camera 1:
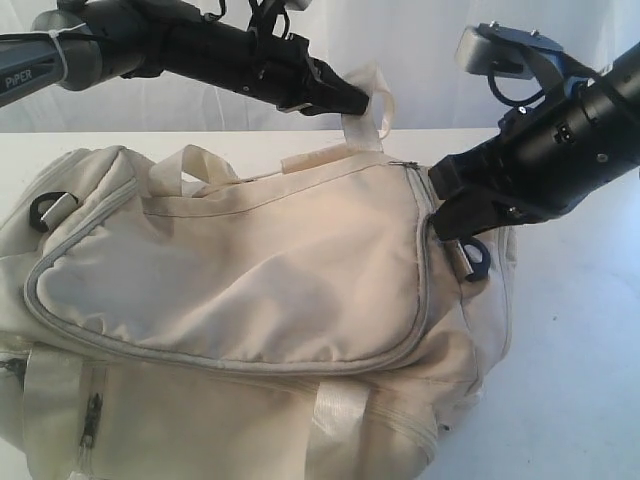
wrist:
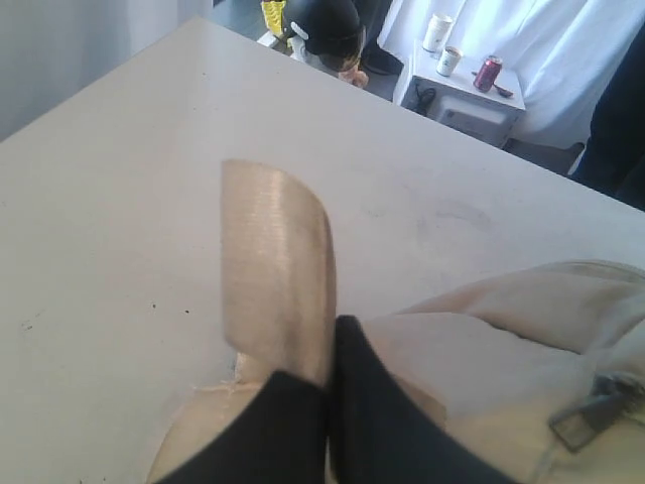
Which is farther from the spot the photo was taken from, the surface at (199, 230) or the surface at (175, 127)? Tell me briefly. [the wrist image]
My answer is the surface at (175, 127).
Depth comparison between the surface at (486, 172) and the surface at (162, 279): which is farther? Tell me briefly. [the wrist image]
My answer is the surface at (486, 172).
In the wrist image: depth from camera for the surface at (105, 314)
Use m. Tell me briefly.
It's about 0.357 m away.
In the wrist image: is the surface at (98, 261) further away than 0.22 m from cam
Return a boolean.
True
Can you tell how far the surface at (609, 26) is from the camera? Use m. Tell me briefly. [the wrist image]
Depth: 2.163 m.
